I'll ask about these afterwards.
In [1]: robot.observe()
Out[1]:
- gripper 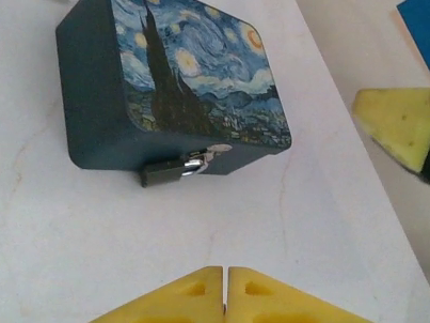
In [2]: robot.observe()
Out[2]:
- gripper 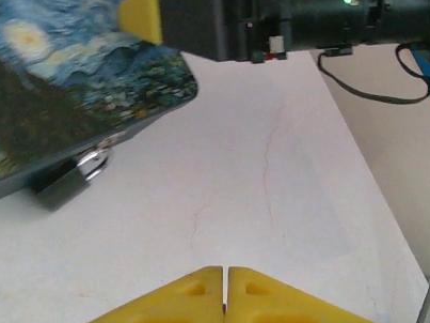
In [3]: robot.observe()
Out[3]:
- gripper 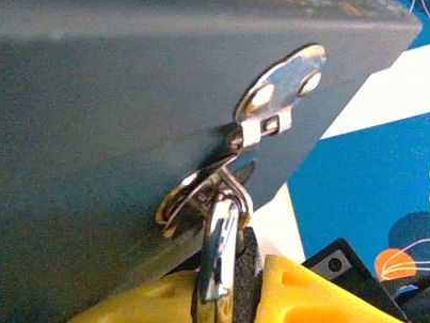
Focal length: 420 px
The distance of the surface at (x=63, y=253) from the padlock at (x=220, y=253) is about 1 inch.
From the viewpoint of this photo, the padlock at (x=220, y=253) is 3 inches away.
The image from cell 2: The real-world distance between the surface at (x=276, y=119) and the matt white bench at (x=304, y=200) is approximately 4 inches.
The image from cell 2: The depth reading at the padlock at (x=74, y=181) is 10 inches.
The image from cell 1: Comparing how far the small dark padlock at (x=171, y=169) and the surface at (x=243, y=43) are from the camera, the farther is the surface at (x=243, y=43).
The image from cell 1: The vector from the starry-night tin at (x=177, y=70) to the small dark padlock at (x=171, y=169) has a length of 3 inches.
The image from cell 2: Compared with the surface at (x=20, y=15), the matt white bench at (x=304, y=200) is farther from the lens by 11 inches.
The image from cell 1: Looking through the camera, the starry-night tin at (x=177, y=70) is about 11 inches away.
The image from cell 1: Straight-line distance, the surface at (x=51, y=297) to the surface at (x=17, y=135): 4 inches.
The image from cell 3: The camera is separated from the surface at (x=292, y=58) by 3 inches.
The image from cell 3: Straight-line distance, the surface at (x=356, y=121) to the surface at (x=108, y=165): 27 inches.
